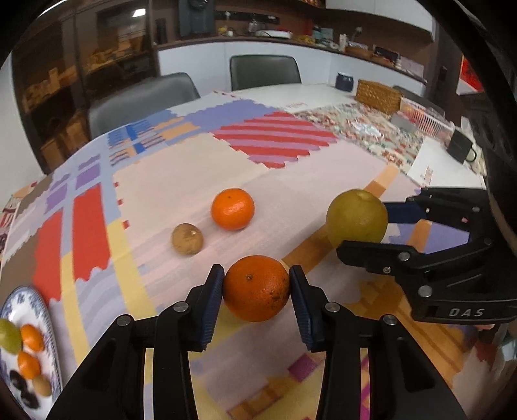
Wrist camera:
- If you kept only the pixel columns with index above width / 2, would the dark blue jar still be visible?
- Yes
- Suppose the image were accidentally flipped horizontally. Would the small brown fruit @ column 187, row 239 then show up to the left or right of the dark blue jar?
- Right
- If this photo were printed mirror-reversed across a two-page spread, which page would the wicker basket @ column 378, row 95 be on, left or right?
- Left
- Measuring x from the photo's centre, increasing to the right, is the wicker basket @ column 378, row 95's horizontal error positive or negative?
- Positive
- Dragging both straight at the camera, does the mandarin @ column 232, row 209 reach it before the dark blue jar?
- Yes
